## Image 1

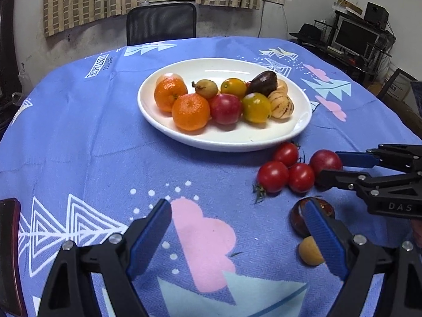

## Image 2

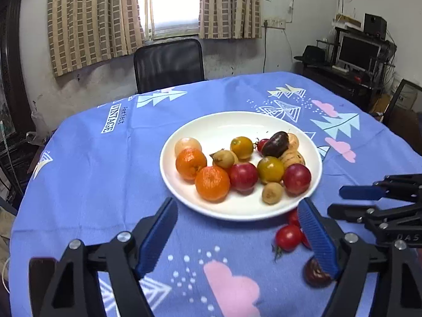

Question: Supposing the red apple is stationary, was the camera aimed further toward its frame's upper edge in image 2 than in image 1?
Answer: Yes

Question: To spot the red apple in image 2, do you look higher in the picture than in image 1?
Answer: No

